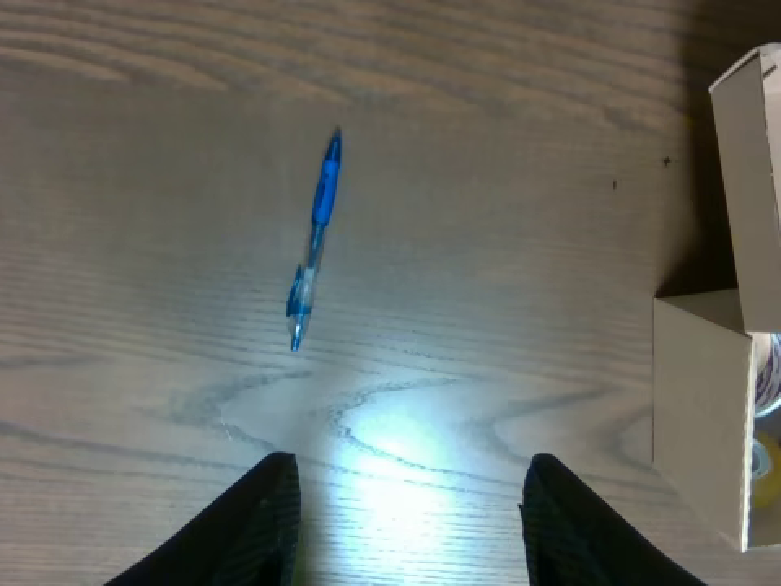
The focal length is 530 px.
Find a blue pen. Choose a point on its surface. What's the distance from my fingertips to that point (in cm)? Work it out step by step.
Where the fingertips would meet: at (401, 481), depth ≈ 9.5 cm
Blue pen: at (303, 287), depth ≈ 35.0 cm
Ahead = object depth - fingertip depth = 35.0 - 9.5 = 25.5 cm
Right of the fingertips ≈ -6.7 cm
Down from the fingertips ≈ -3.8 cm
Total distance = √(ahead² + right² + down²) = √(25.5² + (-6.7)² + (-3.8)²) = 26.6 cm
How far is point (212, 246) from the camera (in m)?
0.346
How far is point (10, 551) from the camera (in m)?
0.381
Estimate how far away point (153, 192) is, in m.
0.336
